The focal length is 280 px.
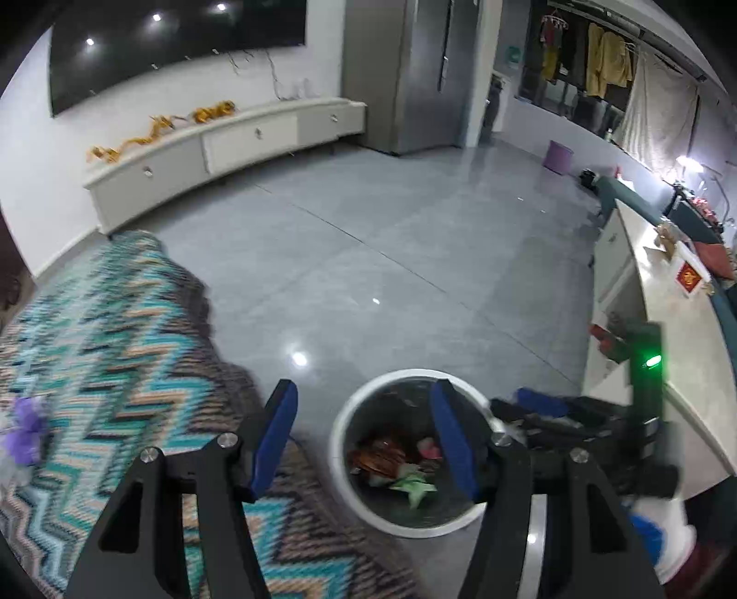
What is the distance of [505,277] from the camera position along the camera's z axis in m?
1.022

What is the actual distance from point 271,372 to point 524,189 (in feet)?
6.982

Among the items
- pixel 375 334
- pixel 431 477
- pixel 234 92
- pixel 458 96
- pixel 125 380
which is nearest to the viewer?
pixel 125 380

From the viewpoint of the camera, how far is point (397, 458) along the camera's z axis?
0.470 m

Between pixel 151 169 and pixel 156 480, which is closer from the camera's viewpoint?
pixel 156 480

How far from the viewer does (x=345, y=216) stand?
1.212 m

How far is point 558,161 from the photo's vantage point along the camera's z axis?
230.6 cm

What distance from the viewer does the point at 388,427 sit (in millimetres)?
477

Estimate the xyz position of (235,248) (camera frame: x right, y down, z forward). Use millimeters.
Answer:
(-516, -249, 1027)

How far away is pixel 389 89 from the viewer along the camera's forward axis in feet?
4.786

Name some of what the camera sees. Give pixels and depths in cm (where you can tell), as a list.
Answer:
- bin (343, 428): 35.5 cm
- pale counter (681, 368)
- zigzag cloth (105, 349)
- purple scrap (26, 428)
- green folded paper (412, 488): 42.3 cm
- red wrapper (380, 454): 47.3 cm

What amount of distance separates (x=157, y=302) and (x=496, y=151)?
3248 millimetres

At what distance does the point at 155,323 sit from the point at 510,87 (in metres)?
4.121

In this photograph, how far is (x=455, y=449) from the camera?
8.1 cm

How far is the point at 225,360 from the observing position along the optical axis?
2.319 ft

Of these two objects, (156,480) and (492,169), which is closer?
(156,480)

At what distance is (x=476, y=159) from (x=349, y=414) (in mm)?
2458

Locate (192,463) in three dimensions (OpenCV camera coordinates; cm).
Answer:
(-5.2, 4.6, 6.4)
